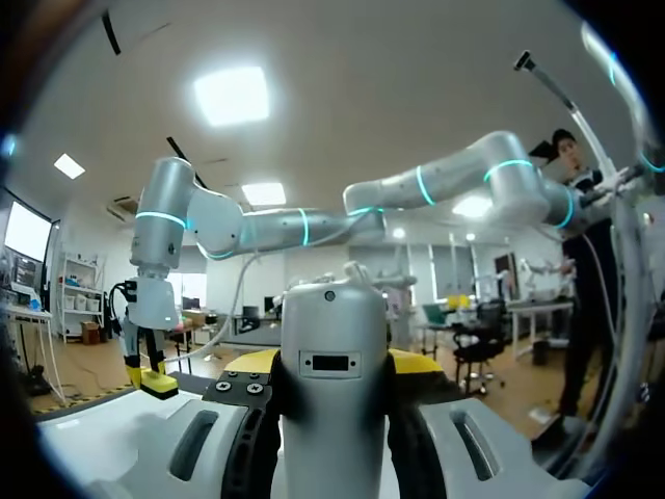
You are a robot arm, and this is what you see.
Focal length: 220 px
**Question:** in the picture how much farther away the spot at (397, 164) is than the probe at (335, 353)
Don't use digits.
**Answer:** Two thousand five hundred ten millimetres.

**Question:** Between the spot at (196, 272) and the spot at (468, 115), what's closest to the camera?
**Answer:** The spot at (468, 115).

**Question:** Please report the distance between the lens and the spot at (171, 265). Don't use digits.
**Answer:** Two hundred eighty-one millimetres.

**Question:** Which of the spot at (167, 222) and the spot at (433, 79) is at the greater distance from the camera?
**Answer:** The spot at (433, 79).

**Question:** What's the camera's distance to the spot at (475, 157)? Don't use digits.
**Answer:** Three hundred forty-nine millimetres.

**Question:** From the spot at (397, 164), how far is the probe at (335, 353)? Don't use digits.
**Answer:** Two thousand eight hundred ninety-nine millimetres.

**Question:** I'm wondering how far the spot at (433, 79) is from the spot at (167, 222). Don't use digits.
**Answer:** Two thousand ninety-eight millimetres.

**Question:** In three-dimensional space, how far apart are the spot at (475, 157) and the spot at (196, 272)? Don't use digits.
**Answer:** Five thousand four hundred fifteen millimetres.

